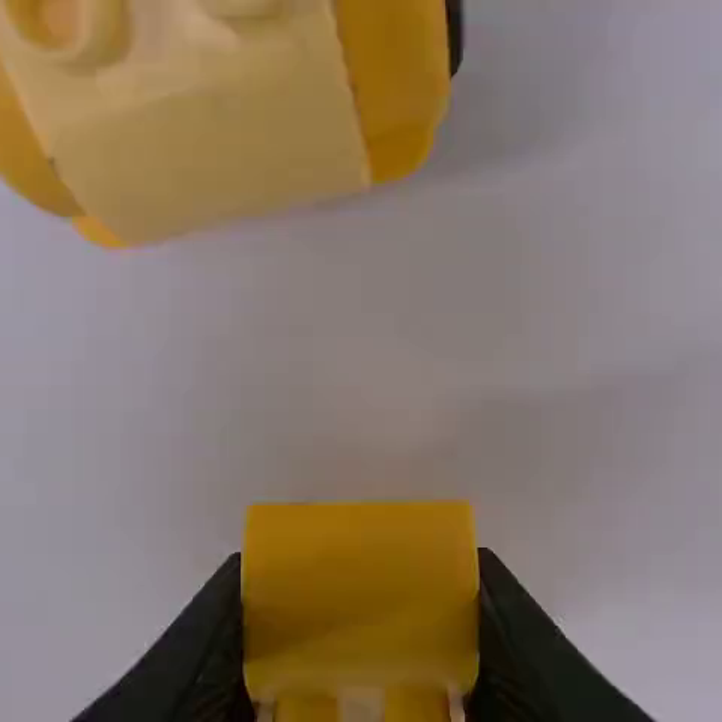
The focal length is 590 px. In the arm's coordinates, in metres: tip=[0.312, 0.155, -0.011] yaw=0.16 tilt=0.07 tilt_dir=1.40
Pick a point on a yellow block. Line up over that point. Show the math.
Yellow block: at (361, 594)
Spot straight below the gripper: (367, 584)
Gap right in the picture ≈ 0.000 m
Gap up in the picture ≈ 0.010 m
Picture right, in the arm's axes = (cos(yaw), sin(yaw)) = (cos(0.16), sin(0.16)) = (0.987, 0.159)
Picture up, in the arm's axes = (-sin(yaw), cos(yaw)) = (-0.159, 0.987)
Move = gap right · picture right + gap up · picture up = 0.000 · (0.987, 0.159) + 0.010 · (-0.159, 0.987) = (-0.002, 0.010) m
New position = tip + move = (0.312, 0.155) + (-0.002, 0.010) = (0.310, 0.165) m
Length of the move = √((-0.002)² + 0.010²) = 0.010 m
Lined up already (within 0.02 m)? 0.010 < 0.02, so yes
